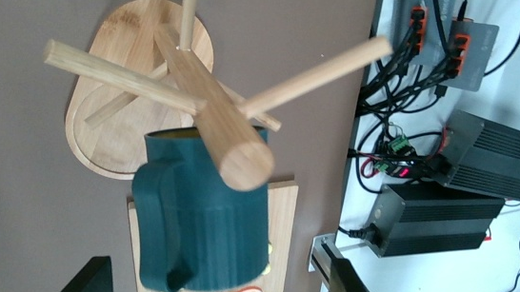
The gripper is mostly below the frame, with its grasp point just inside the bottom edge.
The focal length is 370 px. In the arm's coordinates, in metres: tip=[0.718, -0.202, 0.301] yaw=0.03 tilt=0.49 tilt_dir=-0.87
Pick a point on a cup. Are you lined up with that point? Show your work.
Cup: pixel (208, 212)
Spot straight below the gripper: (195, 210)
Offset right in the picture ≈ 0.007 m
Offset up in the picture ≈ -0.002 m
Picture right, in the arm's axes = (cos(yaw), sin(yaw)) = (cos(0.03), sin(0.03)) = (1.000, 0.030)
Picture up, in the arm's axes = (-sin(yaw), cos(yaw)) = (-0.030, 1.000)
Move = offset right × picture right + offset up × picture up = 0.007 × (1.000, 0.030) + (-0.002) × (-0.030, 1.000) = (0.007, -0.002) m
Target = tip + move = (0.718, -0.202) + (0.007, -0.002) = (0.725, -0.204) m
Length of the move = √(0.007² + (-0.002)²) = 0.007 m
Lined up (within 0.02 m)? 0.007 < 0.02, so yes
